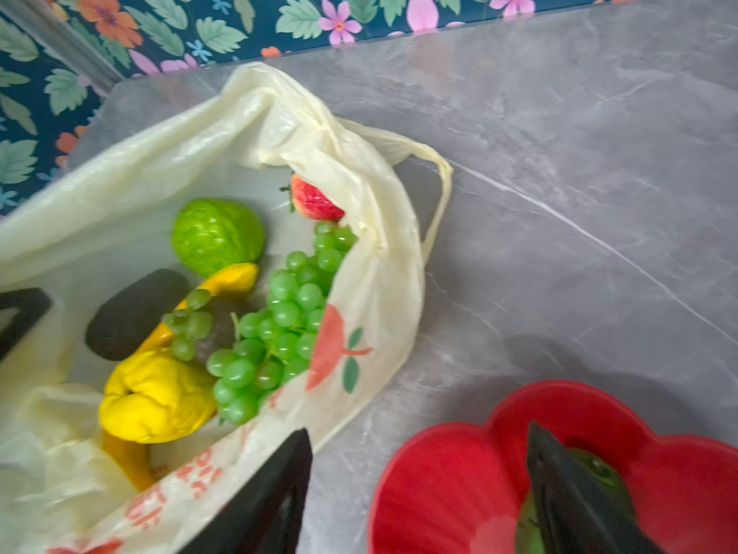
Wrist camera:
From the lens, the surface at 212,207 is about 29.8 cm away.
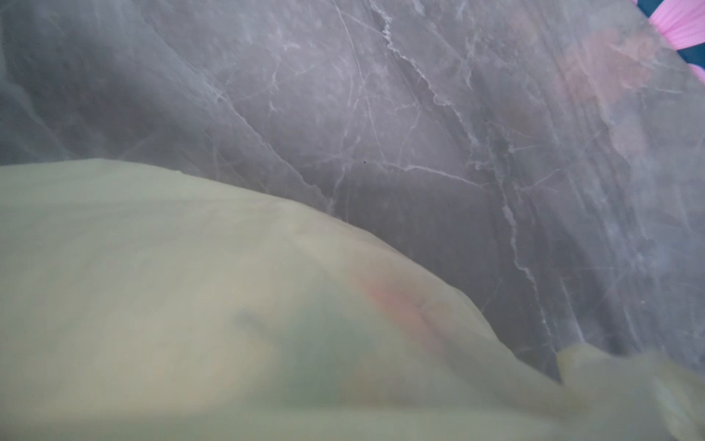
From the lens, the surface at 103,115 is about 9.9 cm away.
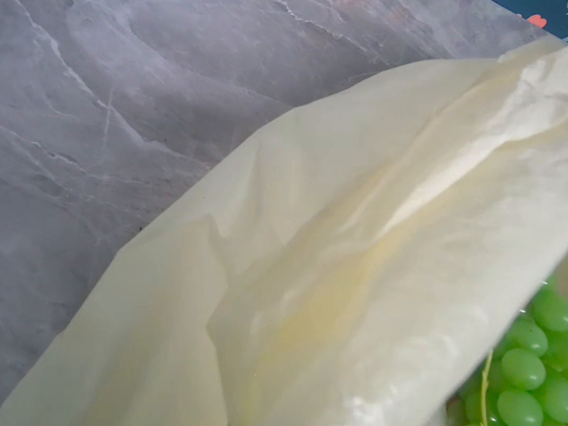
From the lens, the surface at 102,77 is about 18.4 cm away.
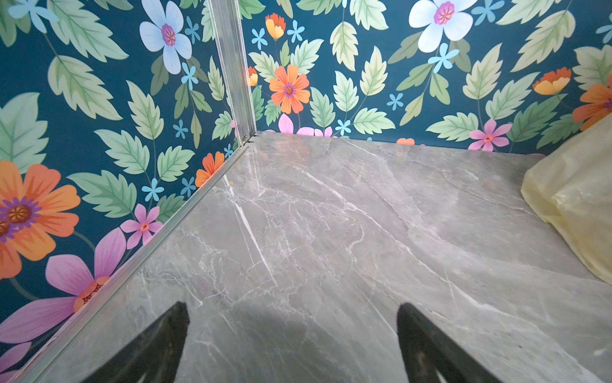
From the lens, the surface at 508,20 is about 30.0 cm away.
